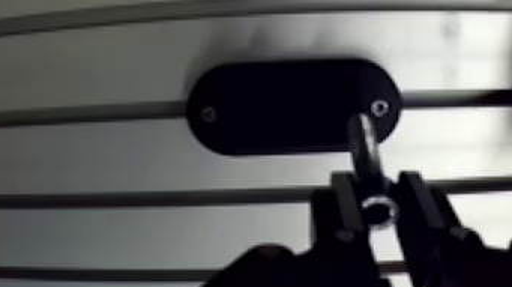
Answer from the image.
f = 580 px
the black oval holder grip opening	2 in.
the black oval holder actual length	4 in.
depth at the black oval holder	11 in.
